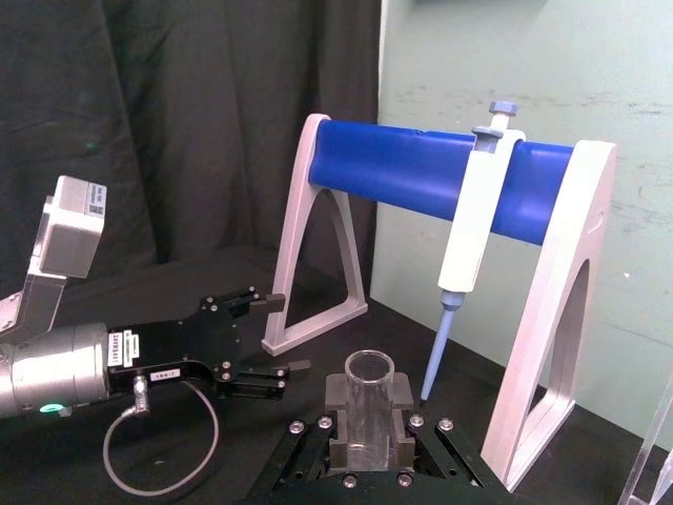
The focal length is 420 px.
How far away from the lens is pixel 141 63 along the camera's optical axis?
2.062 feet

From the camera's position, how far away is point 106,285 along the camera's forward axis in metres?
0.67

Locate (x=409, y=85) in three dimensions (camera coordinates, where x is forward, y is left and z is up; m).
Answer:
(0.826, -0.148, 0.336)

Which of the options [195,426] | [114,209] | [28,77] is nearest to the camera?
[195,426]

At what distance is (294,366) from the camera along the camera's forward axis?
1.114 ft

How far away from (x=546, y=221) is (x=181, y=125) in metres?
0.61

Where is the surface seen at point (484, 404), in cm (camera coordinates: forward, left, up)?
(43.6, -15.7, -16.0)

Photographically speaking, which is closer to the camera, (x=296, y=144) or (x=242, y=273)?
(x=242, y=273)

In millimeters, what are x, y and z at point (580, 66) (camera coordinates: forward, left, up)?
(598, -358, 272)

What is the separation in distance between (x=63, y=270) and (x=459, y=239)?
0.25m

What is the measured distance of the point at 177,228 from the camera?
2.487 feet

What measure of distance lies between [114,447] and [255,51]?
24.80 inches

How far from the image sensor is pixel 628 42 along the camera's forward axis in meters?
0.55

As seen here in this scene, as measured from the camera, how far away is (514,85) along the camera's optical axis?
2.210ft

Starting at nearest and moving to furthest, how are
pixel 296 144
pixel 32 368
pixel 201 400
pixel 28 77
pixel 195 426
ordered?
pixel 32 368, pixel 195 426, pixel 201 400, pixel 28 77, pixel 296 144

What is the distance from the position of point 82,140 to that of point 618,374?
0.92 meters

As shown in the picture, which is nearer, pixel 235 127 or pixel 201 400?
pixel 201 400

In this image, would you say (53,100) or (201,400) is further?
(53,100)

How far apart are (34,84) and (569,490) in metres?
0.76

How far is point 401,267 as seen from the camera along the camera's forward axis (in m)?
0.99

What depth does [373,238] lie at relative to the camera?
3.360 feet

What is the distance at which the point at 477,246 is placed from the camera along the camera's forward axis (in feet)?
0.97

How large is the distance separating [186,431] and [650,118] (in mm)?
687
